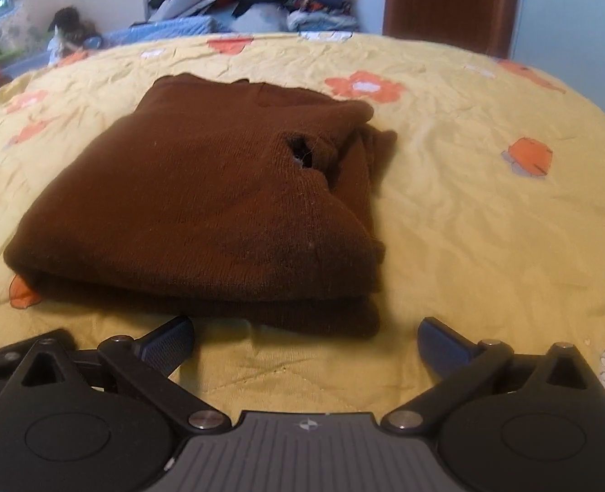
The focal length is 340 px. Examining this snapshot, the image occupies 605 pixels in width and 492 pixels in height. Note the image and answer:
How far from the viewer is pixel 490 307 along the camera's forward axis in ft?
0.506

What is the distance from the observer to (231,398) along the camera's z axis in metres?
0.127

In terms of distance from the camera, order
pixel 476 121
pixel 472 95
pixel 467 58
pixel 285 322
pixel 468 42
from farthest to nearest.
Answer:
pixel 468 42
pixel 467 58
pixel 472 95
pixel 476 121
pixel 285 322

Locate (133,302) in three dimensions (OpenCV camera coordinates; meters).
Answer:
(-0.084, 0.028, 0.152)

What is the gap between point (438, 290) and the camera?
16.3cm

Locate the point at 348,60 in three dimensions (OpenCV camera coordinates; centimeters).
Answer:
(6.8, -27.8, 45.2)

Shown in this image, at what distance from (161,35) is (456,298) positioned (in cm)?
100.5

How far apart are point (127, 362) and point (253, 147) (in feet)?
0.427

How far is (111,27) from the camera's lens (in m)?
2.058

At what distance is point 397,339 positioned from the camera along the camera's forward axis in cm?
14.5

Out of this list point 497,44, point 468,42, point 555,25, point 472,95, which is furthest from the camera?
point 468,42

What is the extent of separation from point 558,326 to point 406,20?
8.424 ft

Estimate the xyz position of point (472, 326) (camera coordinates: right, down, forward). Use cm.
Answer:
(8.2, 3.9, 14.7)

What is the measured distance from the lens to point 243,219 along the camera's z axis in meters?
0.143

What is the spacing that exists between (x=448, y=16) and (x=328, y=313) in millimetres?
2703

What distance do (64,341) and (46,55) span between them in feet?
3.256

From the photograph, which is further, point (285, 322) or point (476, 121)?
point (476, 121)

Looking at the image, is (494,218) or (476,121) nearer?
(494,218)

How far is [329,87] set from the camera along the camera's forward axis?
366 millimetres

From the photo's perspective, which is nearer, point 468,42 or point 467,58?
point 467,58

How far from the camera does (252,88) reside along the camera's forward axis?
0.914ft

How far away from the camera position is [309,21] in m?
1.700

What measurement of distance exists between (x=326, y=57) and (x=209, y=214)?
0.419m
